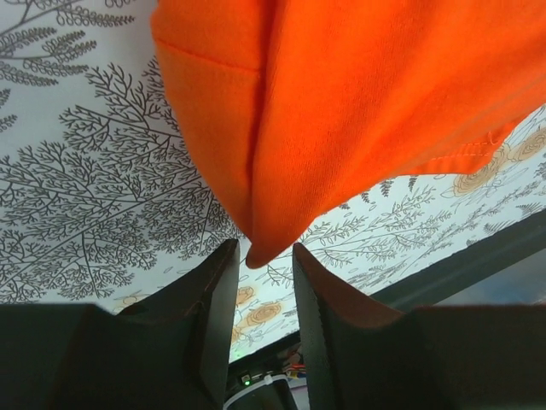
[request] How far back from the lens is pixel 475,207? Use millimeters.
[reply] approx. 250 mm
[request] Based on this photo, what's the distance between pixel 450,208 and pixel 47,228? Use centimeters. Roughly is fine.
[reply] approx. 24 cm
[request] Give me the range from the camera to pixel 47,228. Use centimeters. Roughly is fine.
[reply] approx. 12 cm
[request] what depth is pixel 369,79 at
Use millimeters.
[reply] approx. 99 mm
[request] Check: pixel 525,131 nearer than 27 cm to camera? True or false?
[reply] true
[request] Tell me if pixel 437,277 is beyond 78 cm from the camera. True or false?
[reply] false
